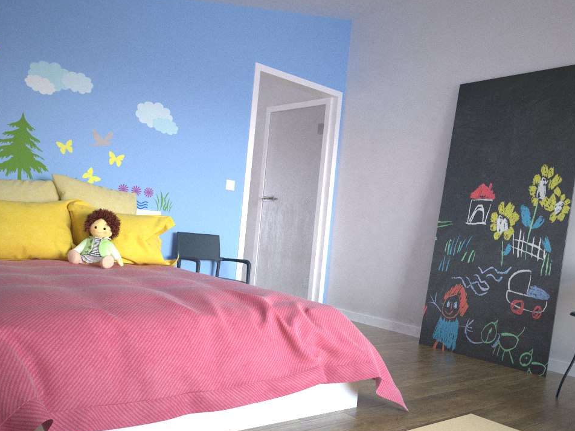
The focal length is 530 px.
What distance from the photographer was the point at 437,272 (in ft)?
13.1

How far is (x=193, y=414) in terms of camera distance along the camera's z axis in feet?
5.89

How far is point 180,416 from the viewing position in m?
1.68

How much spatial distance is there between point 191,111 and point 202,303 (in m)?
2.48

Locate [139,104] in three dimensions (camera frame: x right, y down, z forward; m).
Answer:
(-1.06, -0.79, 3.89)

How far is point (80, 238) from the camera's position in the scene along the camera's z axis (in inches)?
120

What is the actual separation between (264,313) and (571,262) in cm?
238

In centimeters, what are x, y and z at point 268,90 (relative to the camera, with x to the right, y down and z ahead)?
(-22, -142, 617)

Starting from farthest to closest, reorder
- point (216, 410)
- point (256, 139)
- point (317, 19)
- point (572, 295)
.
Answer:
point (256, 139) > point (317, 19) > point (572, 295) > point (216, 410)

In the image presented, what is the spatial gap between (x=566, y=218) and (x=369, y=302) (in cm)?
186

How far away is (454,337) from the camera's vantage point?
3.78 metres

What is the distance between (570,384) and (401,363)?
990 millimetres

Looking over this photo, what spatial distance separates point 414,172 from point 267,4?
182 cm

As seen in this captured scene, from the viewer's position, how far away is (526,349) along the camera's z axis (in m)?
3.38

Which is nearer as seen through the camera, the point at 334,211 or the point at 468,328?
the point at 468,328

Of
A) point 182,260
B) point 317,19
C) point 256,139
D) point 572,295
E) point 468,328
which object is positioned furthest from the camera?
point 256,139

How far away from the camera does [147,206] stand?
3950mm

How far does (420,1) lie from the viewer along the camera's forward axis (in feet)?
15.1

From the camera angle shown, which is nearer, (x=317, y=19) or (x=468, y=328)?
(x=468, y=328)

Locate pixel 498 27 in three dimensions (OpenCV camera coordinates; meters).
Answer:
(1.56, -1.39, 4.03)

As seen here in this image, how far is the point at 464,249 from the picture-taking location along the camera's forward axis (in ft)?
12.7

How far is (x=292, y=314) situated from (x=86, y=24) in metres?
2.64

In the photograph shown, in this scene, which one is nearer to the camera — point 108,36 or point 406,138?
point 108,36
